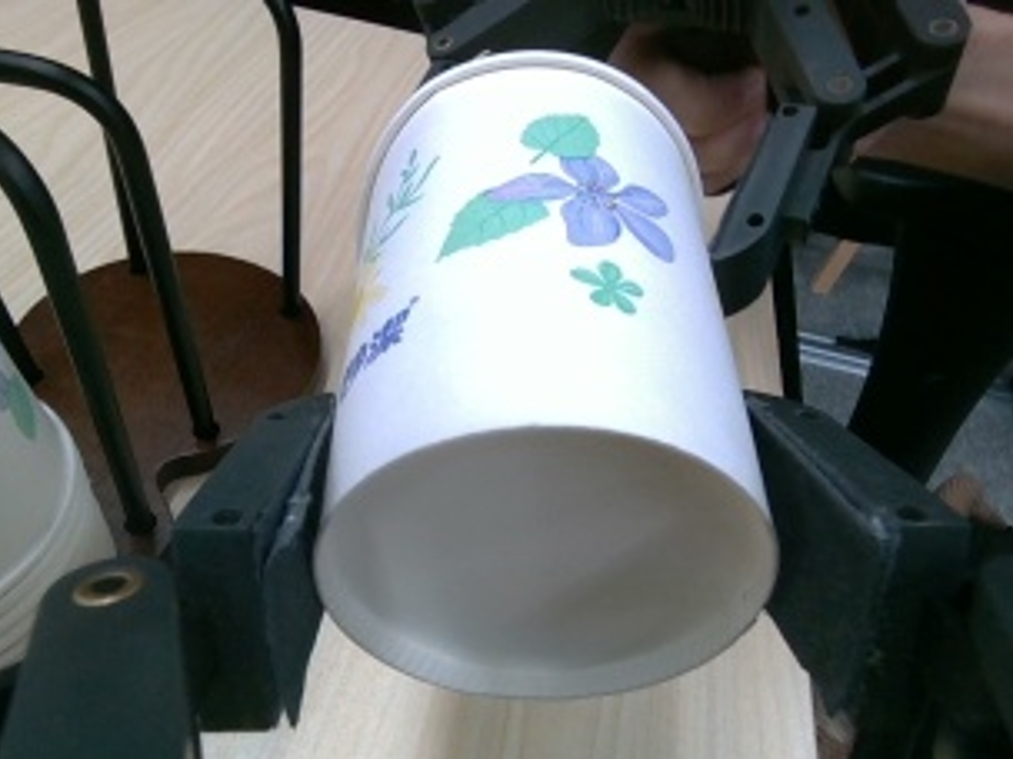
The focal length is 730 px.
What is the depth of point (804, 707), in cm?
20.6
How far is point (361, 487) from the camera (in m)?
0.067
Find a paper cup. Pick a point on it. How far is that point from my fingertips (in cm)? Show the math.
Where the fingertips would meet: pixel (528, 447), depth ≈ 11.4 cm
Paper cup: pixel (544, 364), depth ≈ 6.6 cm
Forward = object depth - fingertip depth = 6.6 - 11.4 = -4.8 cm
Right of the fingertips ≈ -0.3 cm
Down from the fingertips ≈ -1.1 cm
Distance = √(forward² + right² + down²) = √((-4.8)² + (-0.3)² + (-1.1)²) = 4.9 cm
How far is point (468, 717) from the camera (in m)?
0.194
